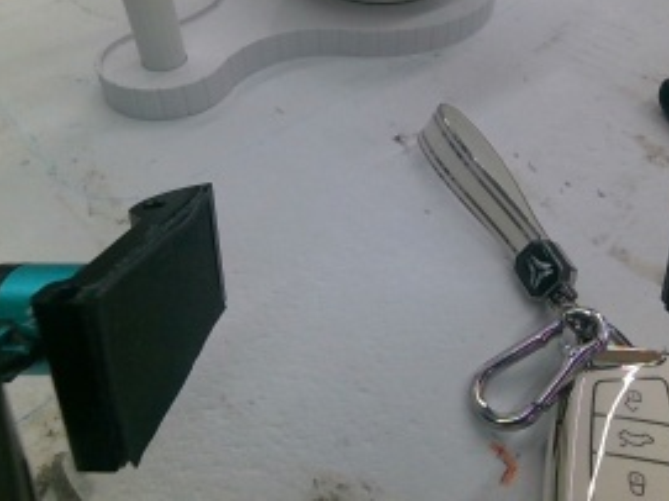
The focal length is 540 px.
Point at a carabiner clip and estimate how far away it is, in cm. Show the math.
Position in the image: (581, 322)
Edge pixels: (481, 417), (597, 313)
Span in pixels = sqrt((597 - 481)^2 + (417 - 313)^2) = 156 px
True span ≈ 4.6 cm
Distance = focal length * true span / span in pixels = 540 * 4.6 / 156 = 15.9 cm
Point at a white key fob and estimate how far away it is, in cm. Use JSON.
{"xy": [628, 452], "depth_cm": 13.5}
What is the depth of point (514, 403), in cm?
15.8
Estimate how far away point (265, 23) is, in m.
0.28
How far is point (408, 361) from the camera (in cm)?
16.6
